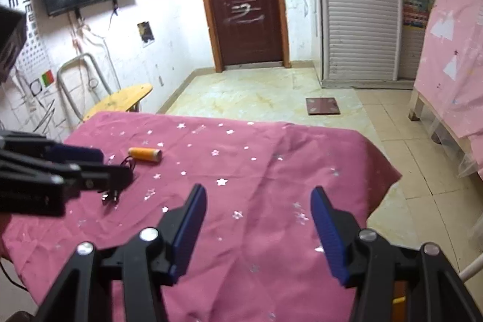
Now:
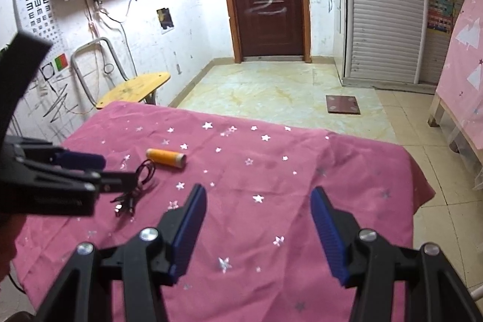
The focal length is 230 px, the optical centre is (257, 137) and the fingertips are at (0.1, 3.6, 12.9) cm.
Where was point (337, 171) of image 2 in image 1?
[292, 155]
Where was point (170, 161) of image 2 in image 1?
[148, 156]
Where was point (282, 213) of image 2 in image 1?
[242, 192]
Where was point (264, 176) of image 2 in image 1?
[228, 163]
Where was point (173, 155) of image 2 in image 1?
[150, 151]
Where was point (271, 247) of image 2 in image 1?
[230, 220]
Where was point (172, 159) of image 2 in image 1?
[150, 155]
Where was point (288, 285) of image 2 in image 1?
[245, 251]
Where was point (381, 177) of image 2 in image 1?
[332, 157]
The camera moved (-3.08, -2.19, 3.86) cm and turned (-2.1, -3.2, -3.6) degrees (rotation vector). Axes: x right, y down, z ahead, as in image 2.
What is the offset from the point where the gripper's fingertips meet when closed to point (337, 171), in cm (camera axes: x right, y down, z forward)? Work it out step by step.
Match in image 1: (292, 155)
Lens distortion: too large to triangulate
Depth ≈ 23.8 cm
Right of the camera ≈ 8.7 cm
Down from the camera ≈ 3.8 cm
Offset = (right, down, depth) - fingertips = (8.7, 3.8, 23.8) - (0.1, 3.6, 12.9) = (8.6, 0.2, 10.9) cm
Between the fingers? no
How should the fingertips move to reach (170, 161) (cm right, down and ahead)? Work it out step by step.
Match in image 1: (148, 156)
Lens distortion: small
With the camera's turn undone = (148, 156) rotated by (2.1, 3.2, 3.6) degrees = (163, 141)
Shift in y = 141 - 161 = -20 px
Pixels from centre = 141 - 137 = 4 px
Depth = (focal length × move down - pixels from centre × move ahead) / shift = (230 × (-2.19) - 4 × 3.86) / (-20) = (-503.7 - 15.44) / (-20) = -519.14 / (-20) = 26.0 cm
Right of the camera ≈ -10.4 cm
Down from the camera ≈ 2.9 cm
Offset = (right, down, depth) - fingertips = (-10.4, 2.9, 26.0) - (0.1, 3.6, 12.9) = (-10.5, -0.7, 13.1) cm
Between the fingers? no
